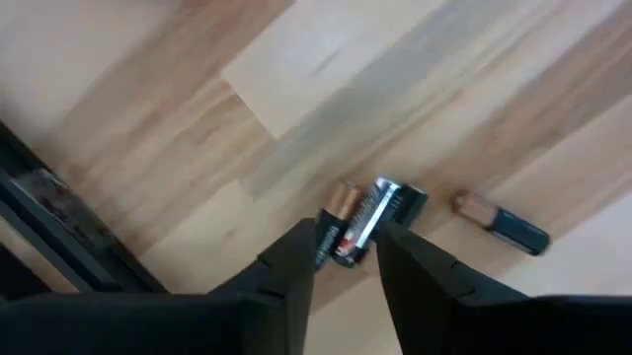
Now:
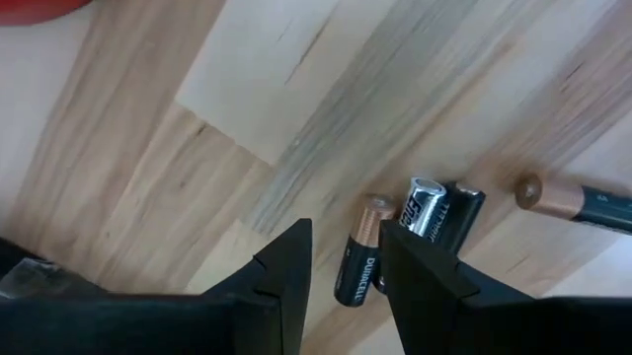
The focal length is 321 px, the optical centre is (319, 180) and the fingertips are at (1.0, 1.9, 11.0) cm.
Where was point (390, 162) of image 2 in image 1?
[364, 158]
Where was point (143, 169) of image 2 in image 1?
[174, 119]
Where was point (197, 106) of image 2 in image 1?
[235, 82]
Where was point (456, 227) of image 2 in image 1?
[404, 215]
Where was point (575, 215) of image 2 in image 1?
[488, 227]
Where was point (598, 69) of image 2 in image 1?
[516, 123]
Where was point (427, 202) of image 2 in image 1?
[387, 190]
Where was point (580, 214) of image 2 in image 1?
[491, 224]
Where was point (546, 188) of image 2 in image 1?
[470, 202]
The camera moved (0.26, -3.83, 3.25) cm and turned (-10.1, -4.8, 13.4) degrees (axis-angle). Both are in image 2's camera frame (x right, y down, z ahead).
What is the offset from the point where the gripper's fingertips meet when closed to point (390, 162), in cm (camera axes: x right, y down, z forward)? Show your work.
Match in image 1: (364, 158)
Lens distortion: small
With the camera's turn undone = (364, 158) rotated by (10.1, 4.8, -13.4) degrees = (380, 86)
Disparity in y = 86 − 162 = -76 px
Pixels from centre = 86 − 180 = -94 px
Depth = (focal length × move down − pixels from centre × move ahead) / disparity = (321 × (-3.83) − (-94) × 3.25) / (-76) = (-1229.43 − (-305.5)) / (-76) = -923.93 / (-76) = 12.2 cm
Right of the camera = (x − centre x) × depth / focal length = (390 − 319) × 12.2 / 321 = 2.7 cm
Down from the camera = (y − centre y) × depth / focal length = (162 − 180) × 12.2 / 321 = -0.7 cm
Offset = (right, down, depth) − fingertips = (2.7, -0.7, 12.2) − (1.0, 1.9, 11.0) = (1.7, -2.6, 1.2) cm
Between the fingers? no
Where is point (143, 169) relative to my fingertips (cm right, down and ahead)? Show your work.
Match in image 1: (174, 119)
Lens distortion: small
With the camera's turn undone = (174, 119) rotated by (10.1, 4.8, -13.4) degrees = (183, 95)
Disparity in y = 95 − 169 = -74 px
Pixels from centre = 95 − 180 = -85 px
Depth = (focal length × move down − pixels from centre × move ahead) / disparity = (321 × (-3.83) − (-85) × 3.25) / (-74) = (-1229.43 − (-276.25)) / (-74) = -953.18 / (-74) = 12.9 cm
Right of the camera = (x − centre x) × depth / focal length = (143 − 319) × 12.9 / 321 = -7.1 cm
Down from the camera = (y − centre y) × depth / focal length = (169 − 180) × 12.9 / 321 = -0.4 cm
Offset = (right, down, depth) − fingertips = (-7.1, -0.4, 12.9) − (1.0, 1.9, 11.0) = (-8.1, -2.3, 1.9) cm
Between the fingers? no
